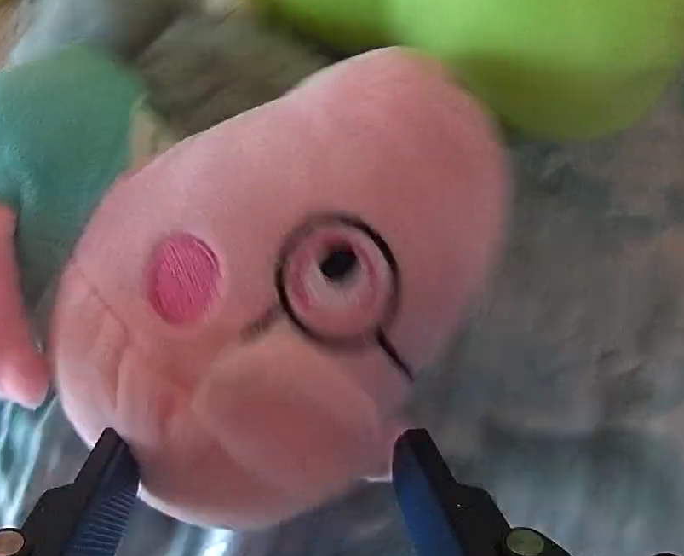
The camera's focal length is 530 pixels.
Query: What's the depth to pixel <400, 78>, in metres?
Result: Its depth is about 0.107 metres.
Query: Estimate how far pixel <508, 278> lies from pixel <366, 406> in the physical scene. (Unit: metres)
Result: roughly 0.085 metres
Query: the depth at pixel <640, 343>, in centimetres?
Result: It's 15.6 centimetres away.
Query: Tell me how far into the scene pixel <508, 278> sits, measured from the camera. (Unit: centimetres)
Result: 16.8 centimetres from the camera.
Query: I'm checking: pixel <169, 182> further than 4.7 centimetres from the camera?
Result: yep
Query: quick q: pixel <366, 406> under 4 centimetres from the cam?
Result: nope
